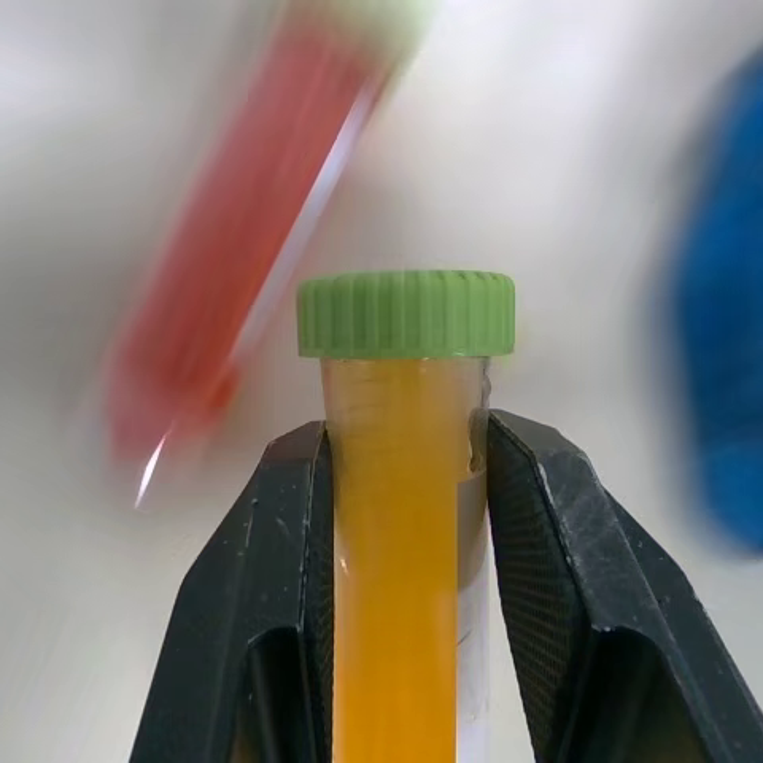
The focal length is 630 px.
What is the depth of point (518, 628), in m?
0.079
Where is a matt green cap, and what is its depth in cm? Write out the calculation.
Pixel: (404, 313)
Endpoints: (298, 314), (514, 314)
Apparent size = 514 - 298 = 216 px
Physical size ≈ 3.0 cm
Depth = focal length * physical size / apparent size = 630 * 3.0 / 216 = 8.8 cm
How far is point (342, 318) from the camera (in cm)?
8.3
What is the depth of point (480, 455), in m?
0.092
